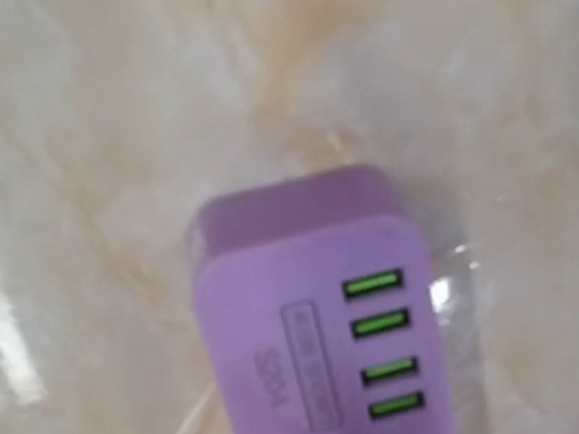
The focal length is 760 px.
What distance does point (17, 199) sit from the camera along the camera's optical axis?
16.8 cm

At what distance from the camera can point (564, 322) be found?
199mm

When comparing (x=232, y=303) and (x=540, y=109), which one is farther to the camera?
(x=540, y=109)

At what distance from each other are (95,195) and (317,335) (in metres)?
0.06

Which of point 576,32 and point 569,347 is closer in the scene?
point 576,32

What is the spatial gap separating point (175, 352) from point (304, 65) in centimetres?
7.7

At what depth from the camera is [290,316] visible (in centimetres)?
15.3

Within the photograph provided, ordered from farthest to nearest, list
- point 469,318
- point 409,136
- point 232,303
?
point 469,318 > point 409,136 > point 232,303

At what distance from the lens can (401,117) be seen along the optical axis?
171mm

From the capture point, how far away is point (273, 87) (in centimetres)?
16.5

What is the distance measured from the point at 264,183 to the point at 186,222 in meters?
0.02

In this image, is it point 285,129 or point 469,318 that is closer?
point 285,129

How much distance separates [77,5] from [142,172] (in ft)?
0.13

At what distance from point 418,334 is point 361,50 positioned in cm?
6.3

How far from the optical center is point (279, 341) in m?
0.15

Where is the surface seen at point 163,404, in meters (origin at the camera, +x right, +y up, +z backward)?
(-0.032, -0.048, -0.193)

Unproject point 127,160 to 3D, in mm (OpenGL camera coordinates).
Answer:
(-36, 12, -167)

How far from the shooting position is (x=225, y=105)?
0.17m

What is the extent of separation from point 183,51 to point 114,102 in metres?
0.02

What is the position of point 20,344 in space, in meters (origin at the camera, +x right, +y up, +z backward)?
(-0.066, -0.031, -0.182)

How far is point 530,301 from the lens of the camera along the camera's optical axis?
195 mm

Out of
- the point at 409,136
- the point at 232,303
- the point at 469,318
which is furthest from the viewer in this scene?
the point at 469,318

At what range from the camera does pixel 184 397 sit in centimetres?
19.3
